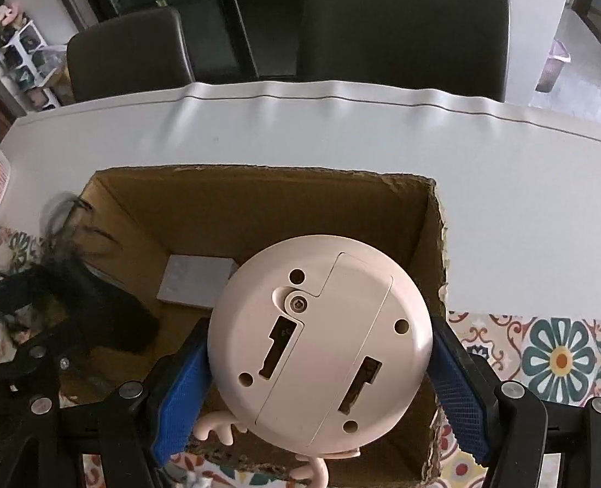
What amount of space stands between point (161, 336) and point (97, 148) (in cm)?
36.5

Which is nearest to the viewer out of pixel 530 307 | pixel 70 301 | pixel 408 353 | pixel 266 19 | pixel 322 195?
pixel 408 353

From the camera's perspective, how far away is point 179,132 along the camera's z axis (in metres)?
0.446

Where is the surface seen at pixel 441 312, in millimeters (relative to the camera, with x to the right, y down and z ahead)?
(60, 30, 135)

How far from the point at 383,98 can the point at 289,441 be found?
422 mm

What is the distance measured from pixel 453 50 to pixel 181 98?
0.466 m

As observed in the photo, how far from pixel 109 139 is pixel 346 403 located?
555 mm

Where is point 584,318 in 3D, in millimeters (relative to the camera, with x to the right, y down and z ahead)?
(286, 79, 245)

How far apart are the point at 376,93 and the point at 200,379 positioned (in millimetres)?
422

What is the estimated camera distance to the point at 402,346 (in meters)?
0.092

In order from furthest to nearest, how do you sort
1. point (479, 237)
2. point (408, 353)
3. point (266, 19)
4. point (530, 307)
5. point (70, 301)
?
point (266, 19) > point (479, 237) > point (530, 307) > point (70, 301) > point (408, 353)

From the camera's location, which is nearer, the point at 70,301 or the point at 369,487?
the point at 369,487

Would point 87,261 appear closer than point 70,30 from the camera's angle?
Yes

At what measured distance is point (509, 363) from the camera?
0.248 m

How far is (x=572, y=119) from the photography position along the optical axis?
0.352 metres

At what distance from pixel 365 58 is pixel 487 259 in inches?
16.98

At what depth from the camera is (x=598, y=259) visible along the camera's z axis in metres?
0.266

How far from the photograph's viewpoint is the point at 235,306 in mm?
95

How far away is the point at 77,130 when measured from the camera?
20.33 inches

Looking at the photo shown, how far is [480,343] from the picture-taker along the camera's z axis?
0.862ft

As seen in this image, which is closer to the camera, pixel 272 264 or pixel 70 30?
pixel 272 264

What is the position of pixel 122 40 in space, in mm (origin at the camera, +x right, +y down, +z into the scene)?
(-353, -390, 500)

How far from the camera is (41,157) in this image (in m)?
0.511
